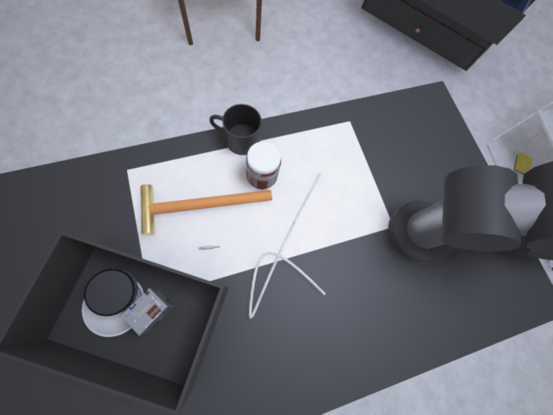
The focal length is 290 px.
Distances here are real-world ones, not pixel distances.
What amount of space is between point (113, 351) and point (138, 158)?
0.410 meters

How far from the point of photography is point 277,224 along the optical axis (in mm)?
662

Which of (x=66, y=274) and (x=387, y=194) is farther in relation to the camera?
(x=387, y=194)

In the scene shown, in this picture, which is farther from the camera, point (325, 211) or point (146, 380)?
point (325, 211)

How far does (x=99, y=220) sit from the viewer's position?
24.73 inches

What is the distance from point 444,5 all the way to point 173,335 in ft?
5.728

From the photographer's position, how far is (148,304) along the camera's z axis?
20.05 inches

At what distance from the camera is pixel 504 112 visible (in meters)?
1.682

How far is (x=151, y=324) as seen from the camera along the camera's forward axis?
1.654 ft

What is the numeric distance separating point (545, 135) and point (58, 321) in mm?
2348

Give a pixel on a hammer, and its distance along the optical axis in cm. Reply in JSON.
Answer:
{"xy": [190, 205], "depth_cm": 63.1}

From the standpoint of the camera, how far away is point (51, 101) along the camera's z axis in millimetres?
1434

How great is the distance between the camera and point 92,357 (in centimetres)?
53.5

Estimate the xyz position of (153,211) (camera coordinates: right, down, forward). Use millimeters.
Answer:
(-267, 10, 622)

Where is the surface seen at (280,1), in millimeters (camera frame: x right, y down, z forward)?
(23, -1264, 1770)

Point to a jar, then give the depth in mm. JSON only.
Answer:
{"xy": [263, 164], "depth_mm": 590}

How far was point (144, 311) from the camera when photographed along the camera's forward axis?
1.657 feet

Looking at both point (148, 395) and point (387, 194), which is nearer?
point (148, 395)

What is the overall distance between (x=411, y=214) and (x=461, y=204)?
0.190 m

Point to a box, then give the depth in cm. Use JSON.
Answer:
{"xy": [147, 311], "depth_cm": 50.6}
